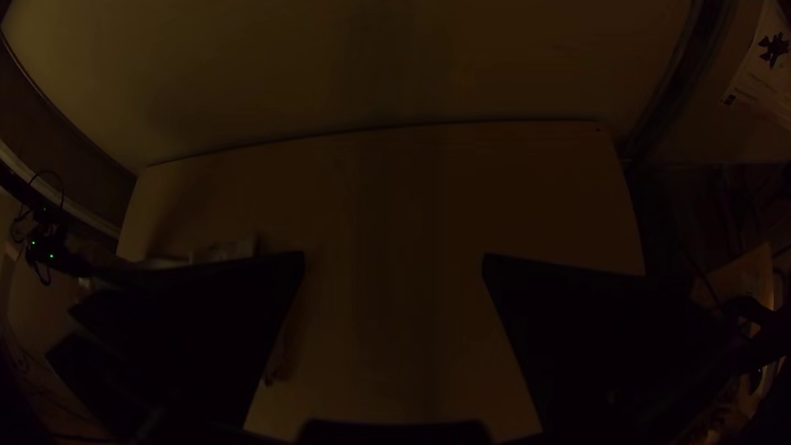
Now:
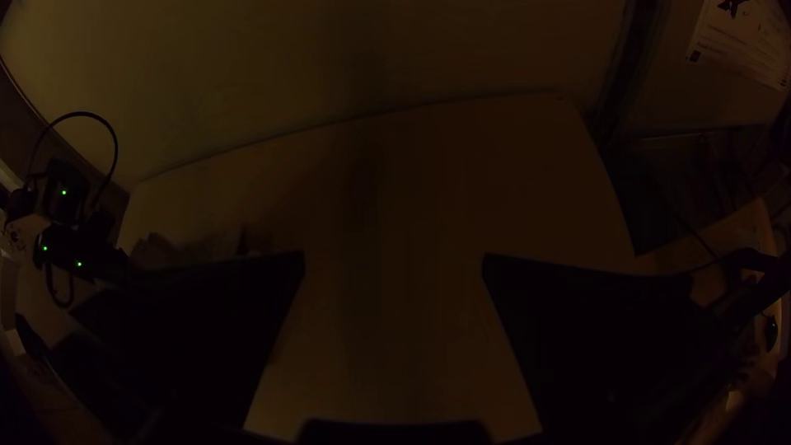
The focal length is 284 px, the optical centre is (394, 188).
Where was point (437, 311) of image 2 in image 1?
[458, 346]
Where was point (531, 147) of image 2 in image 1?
[566, 183]
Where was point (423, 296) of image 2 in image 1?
[445, 330]
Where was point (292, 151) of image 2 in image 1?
[313, 157]
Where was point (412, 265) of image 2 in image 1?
[437, 299]
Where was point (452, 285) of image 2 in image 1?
[476, 322]
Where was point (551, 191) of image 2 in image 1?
[581, 233]
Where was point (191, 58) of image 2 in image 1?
[206, 50]
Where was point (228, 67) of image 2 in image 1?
[248, 63]
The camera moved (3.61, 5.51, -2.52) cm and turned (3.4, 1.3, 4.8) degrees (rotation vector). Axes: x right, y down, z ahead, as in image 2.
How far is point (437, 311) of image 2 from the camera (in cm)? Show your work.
In image 1: (458, 346)
Lens distortion: too large to triangulate
Depth ≈ 31.6 cm
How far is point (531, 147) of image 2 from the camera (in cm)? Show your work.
In image 1: (566, 183)
Lens distortion: too large to triangulate
Depth ≈ 39.3 cm
